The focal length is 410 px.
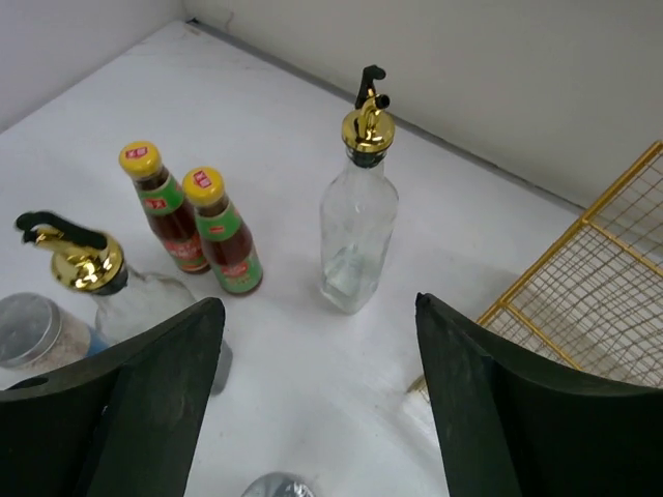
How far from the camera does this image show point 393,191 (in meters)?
0.329

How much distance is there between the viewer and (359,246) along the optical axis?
1.156 feet

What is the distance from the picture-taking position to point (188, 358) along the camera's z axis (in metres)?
0.114

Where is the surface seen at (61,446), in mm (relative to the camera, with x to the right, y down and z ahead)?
(-42, 30, 62)

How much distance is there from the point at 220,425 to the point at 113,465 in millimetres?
375

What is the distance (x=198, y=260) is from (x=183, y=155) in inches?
7.89

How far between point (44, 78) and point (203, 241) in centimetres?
48.7

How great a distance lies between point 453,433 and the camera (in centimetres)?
10.6

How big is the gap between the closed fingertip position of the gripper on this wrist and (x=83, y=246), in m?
0.133

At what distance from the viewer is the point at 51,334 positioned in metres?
0.313

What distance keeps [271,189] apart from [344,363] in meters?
0.255

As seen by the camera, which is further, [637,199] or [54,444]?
[637,199]

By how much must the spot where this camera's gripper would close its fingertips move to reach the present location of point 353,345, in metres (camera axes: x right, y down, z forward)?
(0.028, 0.086, 0.312)

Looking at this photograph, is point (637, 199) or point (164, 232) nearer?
point (164, 232)

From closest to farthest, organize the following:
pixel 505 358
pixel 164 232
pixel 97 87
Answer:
pixel 505 358, pixel 164 232, pixel 97 87

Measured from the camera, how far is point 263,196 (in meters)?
0.556

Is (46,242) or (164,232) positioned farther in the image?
(164,232)

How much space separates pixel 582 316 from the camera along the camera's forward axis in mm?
480

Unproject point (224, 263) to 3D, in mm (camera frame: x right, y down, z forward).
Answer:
(-109, 12, 408)

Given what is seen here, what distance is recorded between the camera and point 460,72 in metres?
0.533

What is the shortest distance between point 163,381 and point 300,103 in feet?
1.999

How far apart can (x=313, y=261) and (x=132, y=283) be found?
0.936ft

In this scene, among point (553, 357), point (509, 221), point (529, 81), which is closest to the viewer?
point (553, 357)

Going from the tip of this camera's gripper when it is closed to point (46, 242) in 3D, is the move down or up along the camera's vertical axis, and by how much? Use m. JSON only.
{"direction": "up", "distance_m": 0.023}

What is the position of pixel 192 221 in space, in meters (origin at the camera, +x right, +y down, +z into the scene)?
(-0.145, -0.031, 0.419)

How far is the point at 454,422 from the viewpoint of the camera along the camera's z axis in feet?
0.347

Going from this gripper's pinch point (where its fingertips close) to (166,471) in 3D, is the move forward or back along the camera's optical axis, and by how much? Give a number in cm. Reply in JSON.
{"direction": "back", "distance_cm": 5.0}
